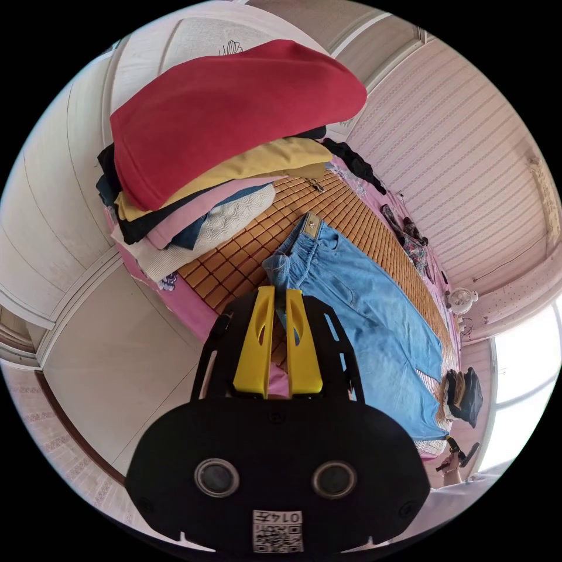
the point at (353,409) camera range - 5 cm.
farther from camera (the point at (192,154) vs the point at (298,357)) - The point at (192,154).
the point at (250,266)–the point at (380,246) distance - 54 cm.
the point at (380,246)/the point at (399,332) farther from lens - The point at (380,246).
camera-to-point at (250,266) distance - 29 cm.
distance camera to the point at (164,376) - 50 cm.
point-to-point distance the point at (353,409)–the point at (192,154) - 19 cm.
